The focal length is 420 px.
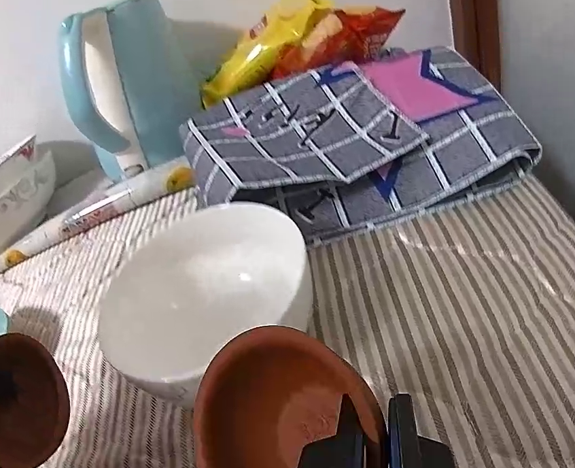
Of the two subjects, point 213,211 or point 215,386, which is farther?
point 213,211

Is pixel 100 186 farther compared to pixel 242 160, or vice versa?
pixel 100 186

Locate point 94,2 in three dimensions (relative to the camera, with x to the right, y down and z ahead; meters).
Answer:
(-0.277, -0.319, 0.464)

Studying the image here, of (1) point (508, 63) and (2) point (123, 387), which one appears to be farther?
(1) point (508, 63)

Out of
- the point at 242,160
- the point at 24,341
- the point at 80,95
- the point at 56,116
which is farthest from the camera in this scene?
the point at 56,116

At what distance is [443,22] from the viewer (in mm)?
522

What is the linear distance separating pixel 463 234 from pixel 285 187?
0.134 m

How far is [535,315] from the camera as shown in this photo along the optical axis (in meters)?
0.200

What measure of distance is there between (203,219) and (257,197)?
57 millimetres

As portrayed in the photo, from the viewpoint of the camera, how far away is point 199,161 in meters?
0.319

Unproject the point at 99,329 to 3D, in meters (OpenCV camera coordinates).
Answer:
(-0.103, 0.046, 0.205)

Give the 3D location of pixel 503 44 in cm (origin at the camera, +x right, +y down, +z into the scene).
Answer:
(27.3, -27.0, 47.1)

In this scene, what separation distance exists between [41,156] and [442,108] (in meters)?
0.506

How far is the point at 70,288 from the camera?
360 millimetres

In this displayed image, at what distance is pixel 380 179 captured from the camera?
12.08 inches

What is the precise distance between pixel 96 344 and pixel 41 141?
0.433 meters

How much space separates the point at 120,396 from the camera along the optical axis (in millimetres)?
245

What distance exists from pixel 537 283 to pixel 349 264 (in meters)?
0.121

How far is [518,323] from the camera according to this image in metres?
0.199

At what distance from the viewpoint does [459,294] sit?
0.227 metres

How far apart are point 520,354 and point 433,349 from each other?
0.048 m

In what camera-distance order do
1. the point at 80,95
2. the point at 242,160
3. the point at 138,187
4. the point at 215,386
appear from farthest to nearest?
1. the point at 138,187
2. the point at 80,95
3. the point at 242,160
4. the point at 215,386

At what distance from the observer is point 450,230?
269 millimetres
